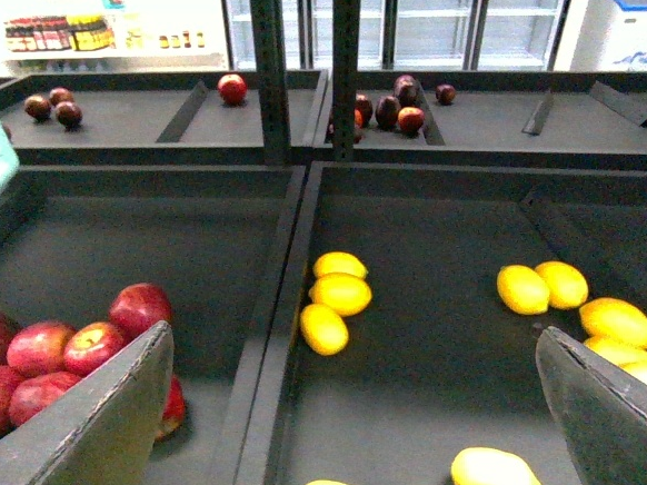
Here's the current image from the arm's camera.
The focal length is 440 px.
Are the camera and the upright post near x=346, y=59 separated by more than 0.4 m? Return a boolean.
True

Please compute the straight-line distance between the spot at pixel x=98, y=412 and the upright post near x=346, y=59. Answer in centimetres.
84.4

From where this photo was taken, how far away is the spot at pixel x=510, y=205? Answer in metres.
0.951

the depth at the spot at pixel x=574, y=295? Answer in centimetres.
64.5

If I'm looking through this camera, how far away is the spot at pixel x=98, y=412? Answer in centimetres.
7.0

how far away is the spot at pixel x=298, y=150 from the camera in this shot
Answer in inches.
39.7

